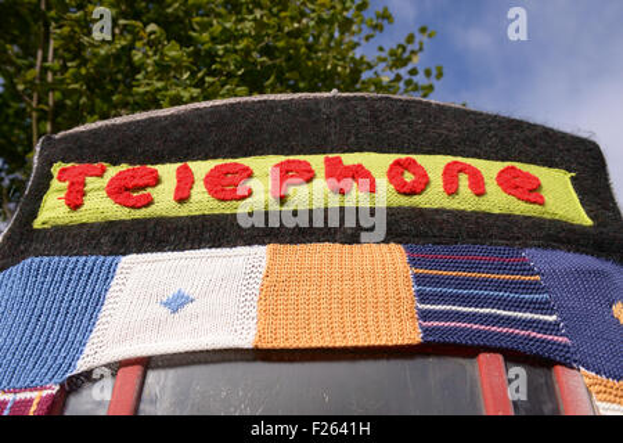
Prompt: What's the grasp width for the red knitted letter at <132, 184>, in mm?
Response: 54 mm

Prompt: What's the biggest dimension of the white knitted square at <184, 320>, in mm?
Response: 211 mm

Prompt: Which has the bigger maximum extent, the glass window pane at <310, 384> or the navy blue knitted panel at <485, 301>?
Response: the glass window pane

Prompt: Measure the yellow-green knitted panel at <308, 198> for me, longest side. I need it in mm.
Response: 694 mm

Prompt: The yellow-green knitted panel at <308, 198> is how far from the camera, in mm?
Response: 835 mm

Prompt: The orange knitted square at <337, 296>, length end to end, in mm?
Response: 177 mm

